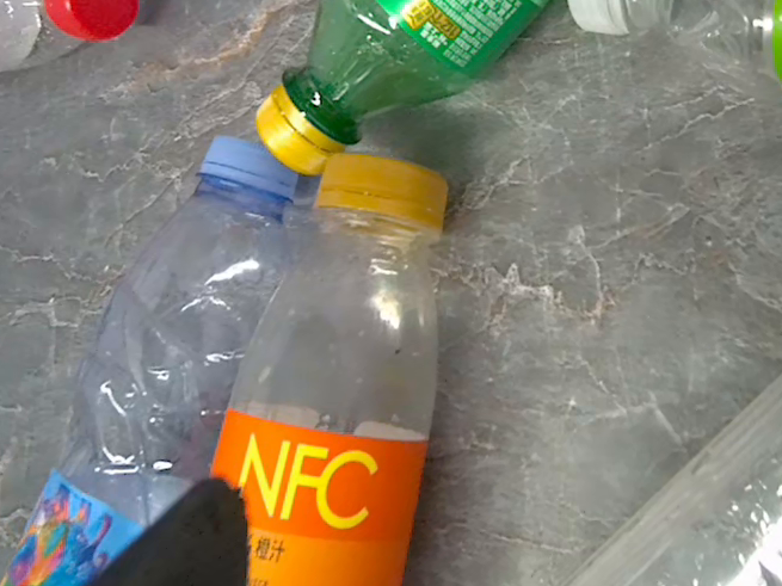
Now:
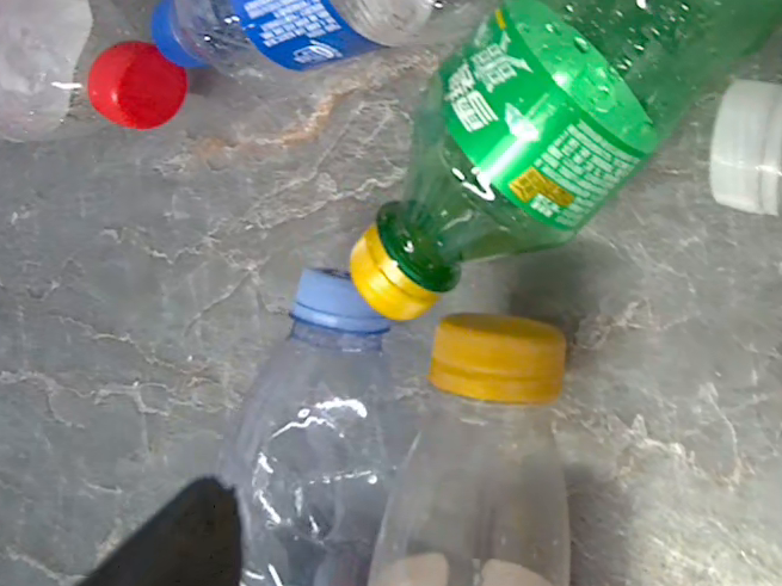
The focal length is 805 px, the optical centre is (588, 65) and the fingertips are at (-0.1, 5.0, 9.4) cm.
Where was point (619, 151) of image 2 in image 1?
out of view
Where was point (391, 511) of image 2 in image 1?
[263, 321]
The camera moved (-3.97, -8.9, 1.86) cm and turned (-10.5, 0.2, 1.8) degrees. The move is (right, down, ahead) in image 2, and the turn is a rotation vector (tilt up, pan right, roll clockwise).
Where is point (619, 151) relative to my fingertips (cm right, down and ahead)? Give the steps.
Same point in image 1: out of view, so can't triangulate
Depth: about 21.6 cm
Right of the camera = (x - centre x) * depth / focal length = (619 - 588) * 21.6 / 805 = 0.8 cm
Down from the camera = (y - centre y) * depth / focal length = (151 - 65) * 21.6 / 805 = 2.3 cm
Offset = (right, down, depth) - fingertips = (0.8, 2.3, 21.6) - (-0.1, 5.0, 9.4) = (0.9, -2.7, 12.2) cm
Between the fingers? no
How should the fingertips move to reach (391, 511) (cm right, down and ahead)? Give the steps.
Same point in image 1: (263, 321)
Lens distortion: small
With the camera's turn undone = (263, 321) rotated by (10.5, -0.2, -1.8) degrees = (279, 176)
Shift in y = 176 - 511 = -335 px
Pixels from centre = 176 - 65 = 111 px
Depth = (focal length * move down - pixels from centre * move ahead) / shift = (805 * (-8.9) - 111 * 1.86) / (-335) = (-7164.5 - 206.46) / (-335) = -7370.96 / (-335) = 22.0 cm
Right of the camera: about -5.4 cm
Down from the camera: about 11.5 cm
Offset = (right, down, depth) - fingertips = (-5.4, 11.5, 22.0) - (-0.1, 5.0, 9.4) = (-5.3, 6.5, 12.6) cm
Between the fingers? no
